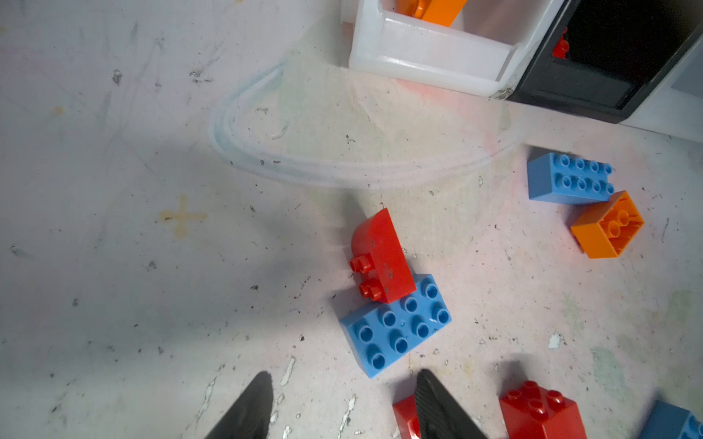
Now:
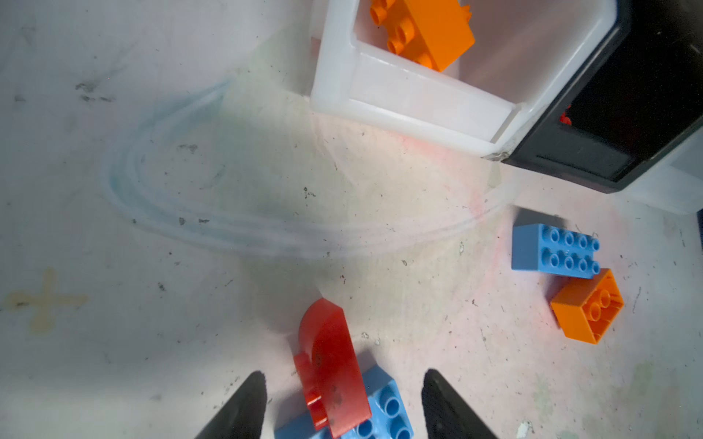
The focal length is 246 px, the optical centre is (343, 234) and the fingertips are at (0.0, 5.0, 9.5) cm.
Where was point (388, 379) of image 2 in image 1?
[426, 275]
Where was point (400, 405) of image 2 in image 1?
[438, 292]
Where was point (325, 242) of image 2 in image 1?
[366, 176]
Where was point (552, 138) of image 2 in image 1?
[550, 72]
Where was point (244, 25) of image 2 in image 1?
[293, 19]
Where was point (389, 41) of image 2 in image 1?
[407, 7]
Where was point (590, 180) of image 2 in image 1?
[595, 110]
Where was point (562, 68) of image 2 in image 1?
[548, 6]
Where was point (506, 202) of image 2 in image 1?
[518, 142]
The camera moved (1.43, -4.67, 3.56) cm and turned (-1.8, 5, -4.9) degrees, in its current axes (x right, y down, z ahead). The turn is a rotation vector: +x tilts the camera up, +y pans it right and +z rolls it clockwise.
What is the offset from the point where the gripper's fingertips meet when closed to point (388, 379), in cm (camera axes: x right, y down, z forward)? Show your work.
Match in image 1: (426, 275)
Lens distortion: small
Without the rotation = (426, 275) rotated by (1.8, -5, 4.9) degrees = (399, 272)
Disparity in y = 272 - 379 = -107 px
Pixels from centre = 272 - 234 = 38 px
Depth = (focal length · move down - pixels from centre · move ahead) / disparity = (246 · (-4.67) - 38 · 3.56) / (-107) = (-1148.82 - 135.28) / (-107) = -1284.1 / (-107) = 12.0 cm
Right of the camera ≈ 2.2 cm
Down from the camera ≈ 6.6 cm
Offset = (right, down, depth) - fingertips = (2.2, 6.6, 12.0) - (0.0, 5.0, 9.5) = (2.2, 1.6, 2.5) cm
Would the fingertips close on that exact spot? no
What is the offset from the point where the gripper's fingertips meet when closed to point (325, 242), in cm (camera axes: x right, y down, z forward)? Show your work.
Match in image 1: (366, 176)
Lens distortion: small, but non-square pixels can throw off triangulation
Estimated depth ≈ 13.8 cm
Right of the camera = (x - centre x) · depth / focal length = (325 - 343) · 13.8 / 246 = -1.0 cm
Down from the camera = (y - centre y) · depth / focal length = (242 - 234) · 13.8 / 246 = 0.4 cm
Offset = (right, down, depth) - fingertips = (-1.0, 0.4, 13.8) - (0.0, 5.0, 9.5) = (-1.0, -4.6, 4.3) cm
Would the fingertips close on that exact spot? no
